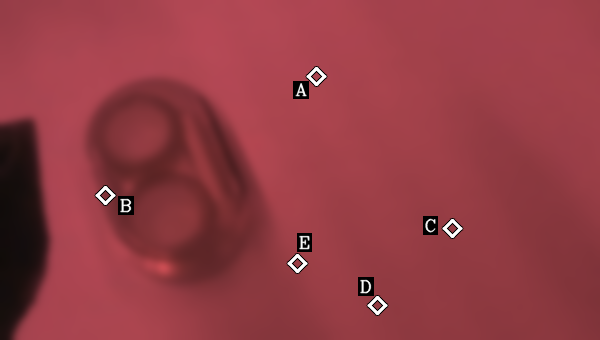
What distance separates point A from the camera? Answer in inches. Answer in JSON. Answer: {"estimate_in": 9.7}
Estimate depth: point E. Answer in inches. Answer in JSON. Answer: {"estimate_in": 8.5}
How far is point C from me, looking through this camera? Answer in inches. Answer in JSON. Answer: {"estimate_in": 8.7}
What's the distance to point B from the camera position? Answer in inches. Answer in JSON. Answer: {"estimate_in": 8.2}
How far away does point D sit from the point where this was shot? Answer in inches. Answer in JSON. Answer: {"estimate_in": 8.3}
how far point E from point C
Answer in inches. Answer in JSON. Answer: {"estimate_in": 1.9}
